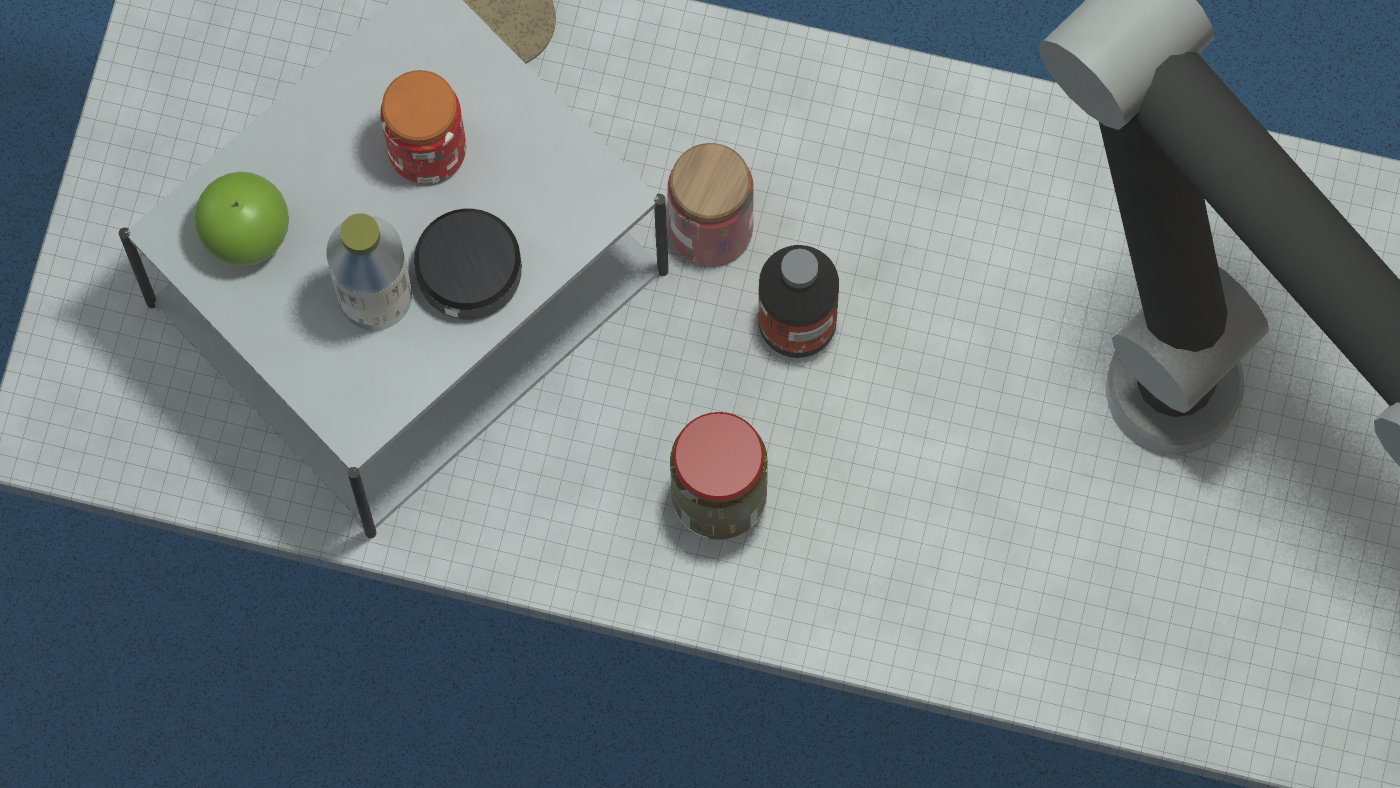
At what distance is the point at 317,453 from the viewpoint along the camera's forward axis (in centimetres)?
400.3

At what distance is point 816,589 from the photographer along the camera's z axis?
3978 millimetres

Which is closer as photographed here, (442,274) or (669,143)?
(442,274)

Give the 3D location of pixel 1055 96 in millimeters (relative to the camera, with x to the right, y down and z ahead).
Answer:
(304, -254, 4098)

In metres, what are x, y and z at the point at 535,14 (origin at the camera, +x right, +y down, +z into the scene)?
(-0.141, -0.326, 4.118)

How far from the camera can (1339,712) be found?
3.945m

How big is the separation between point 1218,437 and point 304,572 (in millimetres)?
1168

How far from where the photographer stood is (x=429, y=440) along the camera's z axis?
4005mm

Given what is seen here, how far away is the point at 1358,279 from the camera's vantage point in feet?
11.290

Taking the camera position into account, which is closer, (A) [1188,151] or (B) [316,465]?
(A) [1188,151]

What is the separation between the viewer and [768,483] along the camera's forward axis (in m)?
4.003

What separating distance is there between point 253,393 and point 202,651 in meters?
0.823

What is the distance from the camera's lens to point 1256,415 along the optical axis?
4.017m

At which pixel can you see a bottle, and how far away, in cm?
(798, 301), 392.0 cm

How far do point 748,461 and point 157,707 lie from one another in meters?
1.098

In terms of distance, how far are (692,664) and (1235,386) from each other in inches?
37.64

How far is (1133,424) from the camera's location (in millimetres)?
3980
